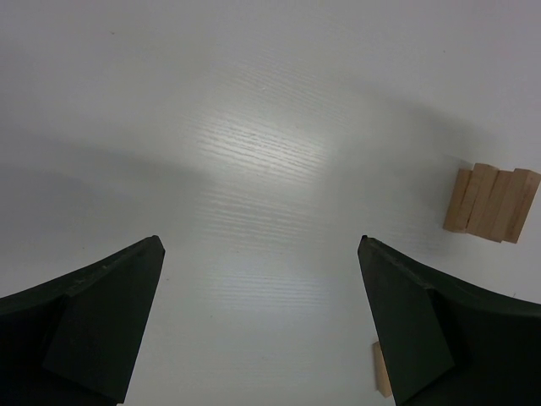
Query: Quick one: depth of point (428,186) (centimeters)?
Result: 37.1
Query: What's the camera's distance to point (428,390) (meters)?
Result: 0.086
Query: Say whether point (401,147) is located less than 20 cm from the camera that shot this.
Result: No.
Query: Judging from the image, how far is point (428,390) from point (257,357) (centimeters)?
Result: 27.6
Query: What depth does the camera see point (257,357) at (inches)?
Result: 13.2
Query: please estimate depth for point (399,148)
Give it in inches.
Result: 13.5
